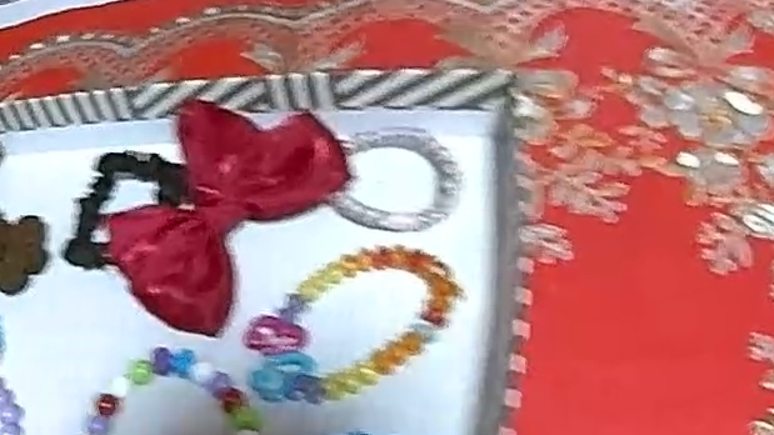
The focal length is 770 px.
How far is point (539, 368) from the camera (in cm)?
25.9
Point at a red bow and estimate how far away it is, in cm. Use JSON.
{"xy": [246, 171], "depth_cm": 31.8}
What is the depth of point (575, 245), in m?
0.29
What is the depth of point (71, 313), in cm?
31.9
